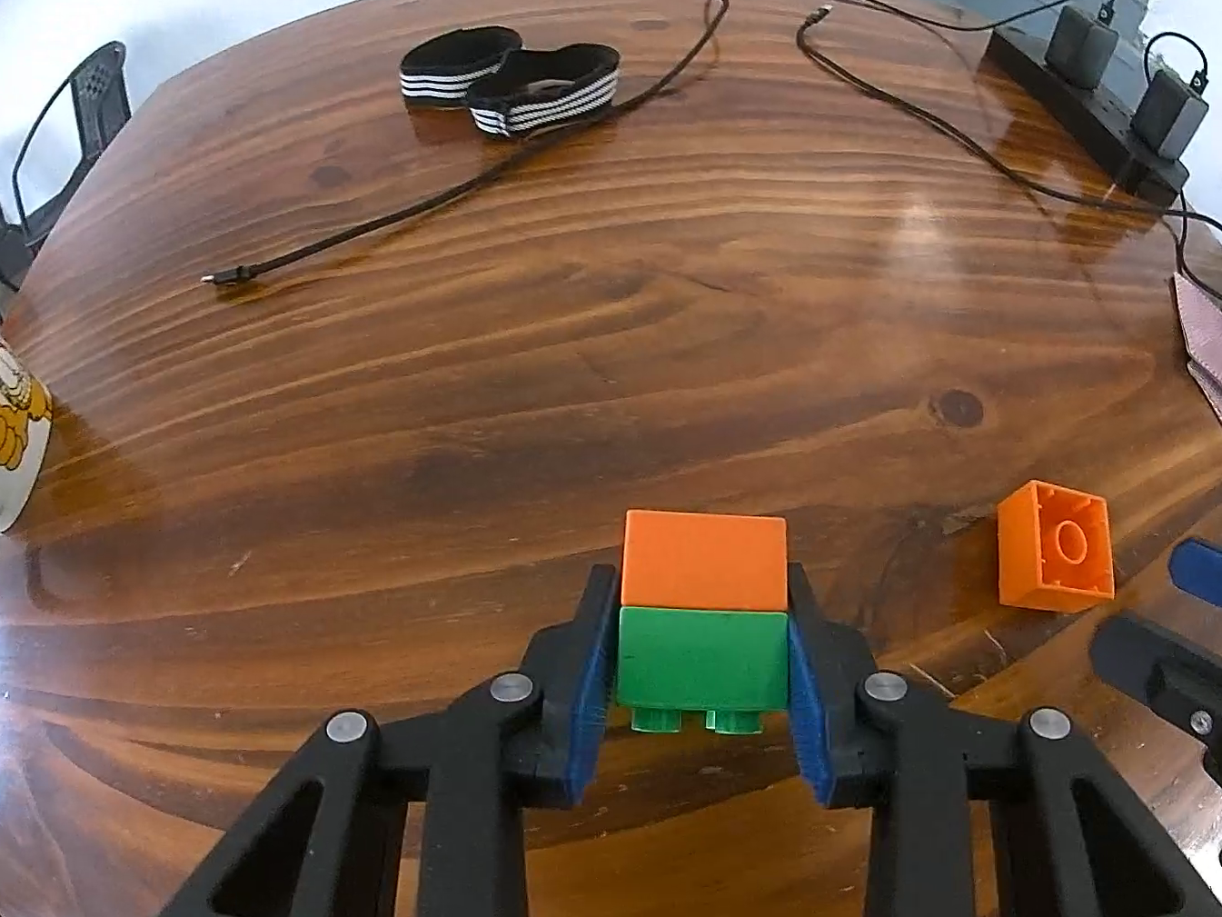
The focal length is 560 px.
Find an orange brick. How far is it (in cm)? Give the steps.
Position in the image: (682, 560)
Opposite edges: (623, 557), (785, 566)
Apparent size = sqrt((785 - 623)^2 + (566 - 557)^2) = 162 px
Actual size ≈ 3.0 cm
Distance = focal length * actual size / apparent size = 560 * 3.0 / 162 = 10.4 cm
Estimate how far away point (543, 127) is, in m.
0.212
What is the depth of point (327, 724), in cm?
6.1
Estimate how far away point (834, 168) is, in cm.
22.5
